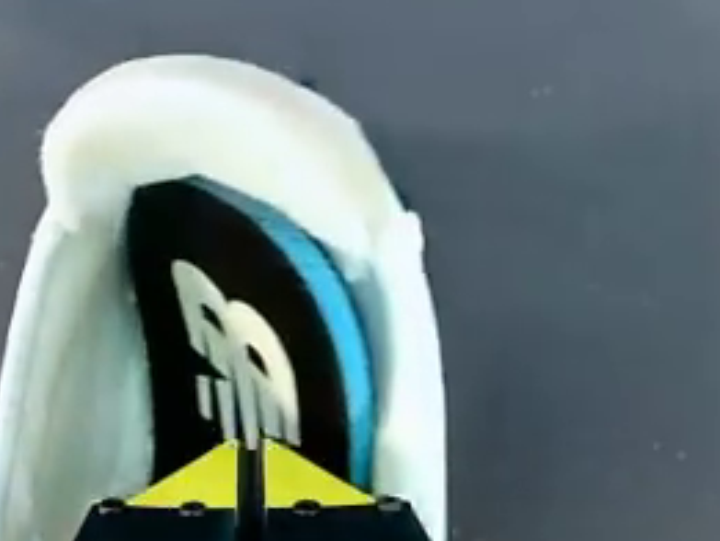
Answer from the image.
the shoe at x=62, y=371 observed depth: 10.6 cm
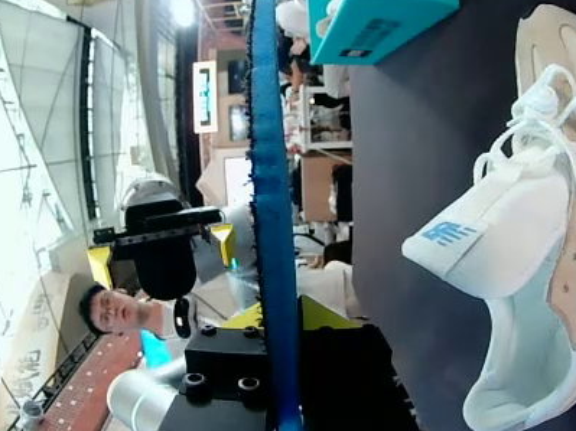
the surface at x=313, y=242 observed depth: 337.9 cm
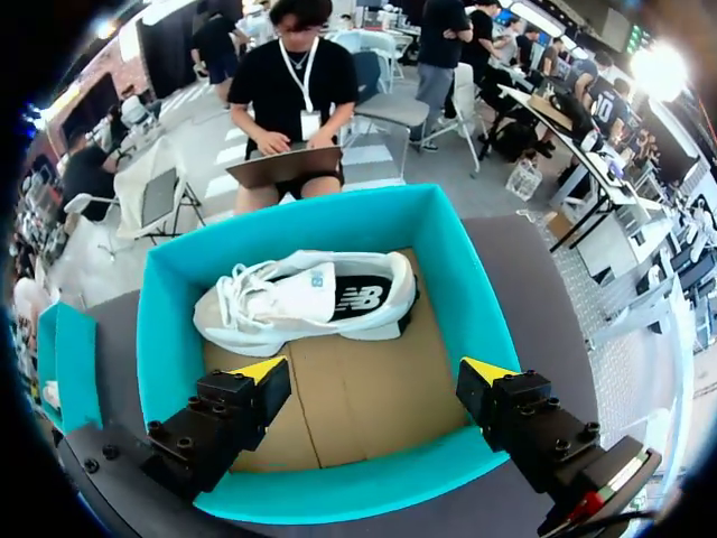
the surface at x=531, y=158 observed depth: 151.2 cm
